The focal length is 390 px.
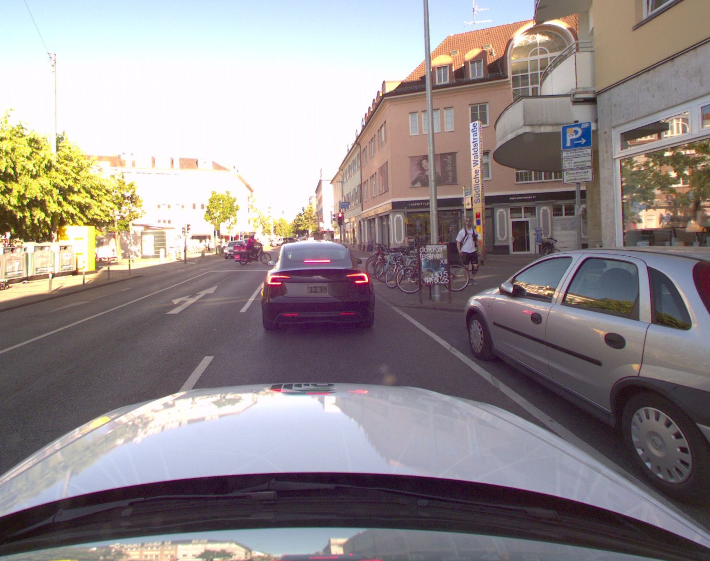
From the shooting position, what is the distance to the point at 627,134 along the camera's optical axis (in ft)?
28.8

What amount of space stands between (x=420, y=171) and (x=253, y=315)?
21937 mm

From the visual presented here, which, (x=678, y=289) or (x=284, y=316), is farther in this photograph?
(x=284, y=316)

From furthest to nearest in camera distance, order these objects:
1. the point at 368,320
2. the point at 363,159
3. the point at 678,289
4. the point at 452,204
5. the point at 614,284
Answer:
1. the point at 363,159
2. the point at 452,204
3. the point at 368,320
4. the point at 614,284
5. the point at 678,289

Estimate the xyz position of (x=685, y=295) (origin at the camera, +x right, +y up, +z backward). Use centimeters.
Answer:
(191, -6, -264)

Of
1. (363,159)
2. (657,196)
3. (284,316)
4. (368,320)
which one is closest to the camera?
(284,316)

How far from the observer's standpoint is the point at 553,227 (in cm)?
2574

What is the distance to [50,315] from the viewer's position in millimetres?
8130

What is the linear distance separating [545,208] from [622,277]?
81.6ft

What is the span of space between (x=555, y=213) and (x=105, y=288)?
82.3 feet

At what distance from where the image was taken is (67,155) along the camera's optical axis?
17403 mm

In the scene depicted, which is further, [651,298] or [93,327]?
[93,327]

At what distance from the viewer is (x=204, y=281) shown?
14.0m

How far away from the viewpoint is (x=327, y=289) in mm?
5849

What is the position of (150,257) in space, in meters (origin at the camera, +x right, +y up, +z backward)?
(-19.32, 2.06, -34.15)

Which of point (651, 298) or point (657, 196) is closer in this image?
point (651, 298)

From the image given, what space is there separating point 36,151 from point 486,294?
21.0 m

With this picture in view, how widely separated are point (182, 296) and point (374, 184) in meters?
26.2

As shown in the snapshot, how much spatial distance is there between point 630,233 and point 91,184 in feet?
73.9

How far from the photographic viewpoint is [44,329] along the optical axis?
6656mm

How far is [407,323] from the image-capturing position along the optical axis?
23.4 feet

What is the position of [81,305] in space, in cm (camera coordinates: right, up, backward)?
(-722, -67, -943)

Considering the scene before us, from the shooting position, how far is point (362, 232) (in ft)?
130
